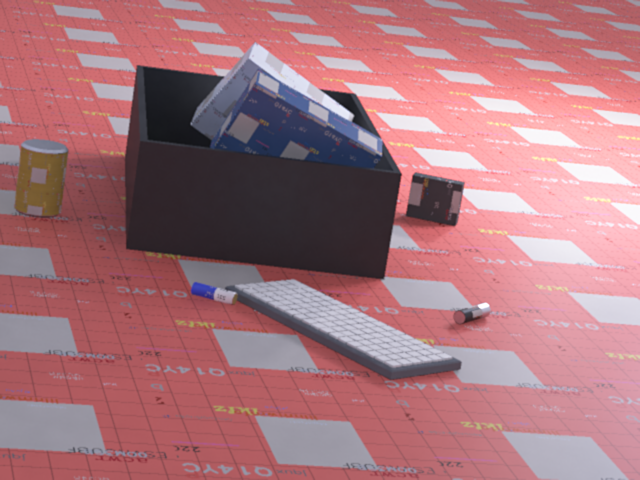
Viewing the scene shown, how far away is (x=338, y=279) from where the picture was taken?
2933mm

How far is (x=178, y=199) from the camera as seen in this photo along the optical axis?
290.2 cm

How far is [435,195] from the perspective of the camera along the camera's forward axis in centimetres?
335.5

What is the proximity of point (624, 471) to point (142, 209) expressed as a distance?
0.918m

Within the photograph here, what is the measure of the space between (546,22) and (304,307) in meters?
3.524

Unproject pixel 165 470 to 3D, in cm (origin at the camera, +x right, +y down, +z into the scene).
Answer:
(-17.0, 25.3, 211.2)

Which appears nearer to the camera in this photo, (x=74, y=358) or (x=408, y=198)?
(x=74, y=358)

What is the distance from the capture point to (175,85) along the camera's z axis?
3.451 m

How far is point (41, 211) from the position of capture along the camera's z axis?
3.005 metres

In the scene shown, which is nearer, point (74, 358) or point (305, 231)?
point (74, 358)

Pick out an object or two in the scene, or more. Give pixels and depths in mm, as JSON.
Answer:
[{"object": "box", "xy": [435, 199], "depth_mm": 3357}, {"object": "keyboard", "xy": [344, 329], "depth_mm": 2641}]

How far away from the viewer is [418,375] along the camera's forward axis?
254.8 cm

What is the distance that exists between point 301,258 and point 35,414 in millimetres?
812

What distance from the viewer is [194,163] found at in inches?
113.74

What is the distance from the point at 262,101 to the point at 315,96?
380 mm

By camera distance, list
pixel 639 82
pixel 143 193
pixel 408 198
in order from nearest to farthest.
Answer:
pixel 143 193, pixel 408 198, pixel 639 82

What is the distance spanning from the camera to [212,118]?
130.54 inches

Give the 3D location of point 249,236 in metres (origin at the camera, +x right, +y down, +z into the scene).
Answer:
(-0.107, -0.005, 2.929)
